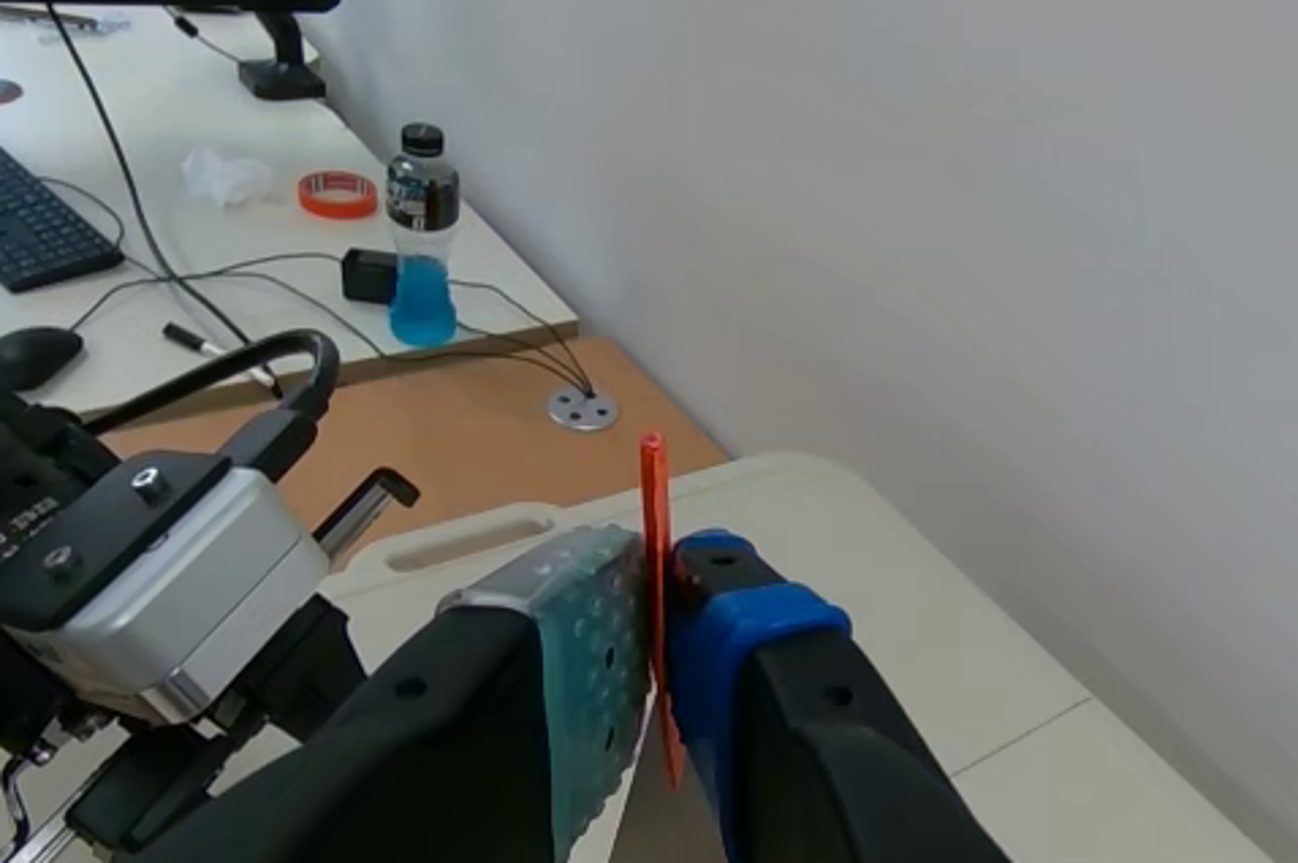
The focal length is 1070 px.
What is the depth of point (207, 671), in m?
0.19
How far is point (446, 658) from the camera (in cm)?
9.4
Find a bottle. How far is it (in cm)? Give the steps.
Position in the image: (422, 175)
Endpoints: (422, 126), (422, 346)
Size in the image = 346 − 126 = 220 px
Physical size ≈ 22.6 cm
Distance from the camera = focal length × physical size / size in the image = 1070 × 22.6 / 220 = 109.9 cm
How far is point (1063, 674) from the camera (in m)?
0.64
